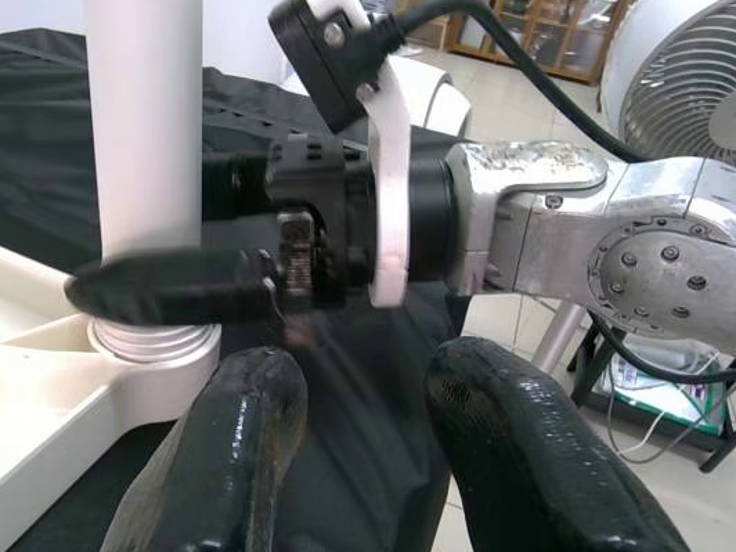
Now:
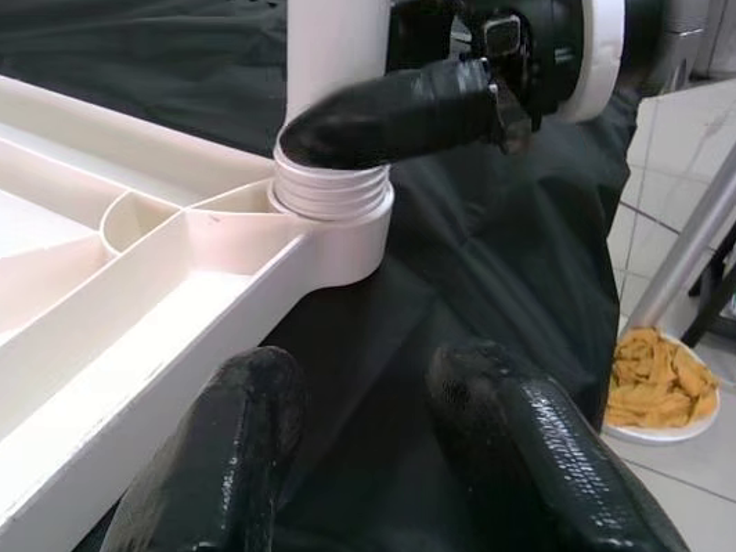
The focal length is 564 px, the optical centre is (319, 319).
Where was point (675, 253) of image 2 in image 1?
[552, 331]
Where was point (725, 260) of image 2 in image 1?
[595, 341]
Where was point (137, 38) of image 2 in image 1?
[38, 113]
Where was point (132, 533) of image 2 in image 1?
on the gripper
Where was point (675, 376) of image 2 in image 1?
hidden
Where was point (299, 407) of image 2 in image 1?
on the gripper
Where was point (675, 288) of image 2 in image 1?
[553, 365]
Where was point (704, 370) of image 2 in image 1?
hidden
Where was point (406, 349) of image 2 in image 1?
hidden
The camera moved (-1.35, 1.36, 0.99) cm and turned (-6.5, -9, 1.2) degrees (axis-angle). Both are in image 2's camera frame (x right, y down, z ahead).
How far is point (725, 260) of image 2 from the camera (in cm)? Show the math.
In image 1: (595, 341)
Lens distortion: small
Corrected for the turn = (595, 341) rotated by (6.5, 9, -1.2) degrees = (716, 268)
Shift in x = 716 - 725 = -9 px, too small to triangulate
Depth by eye ~ 107.6 cm
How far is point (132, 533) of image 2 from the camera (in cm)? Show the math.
In image 1: it moves with the camera, so can't triangulate
Depth by eye ~ 5.9 cm
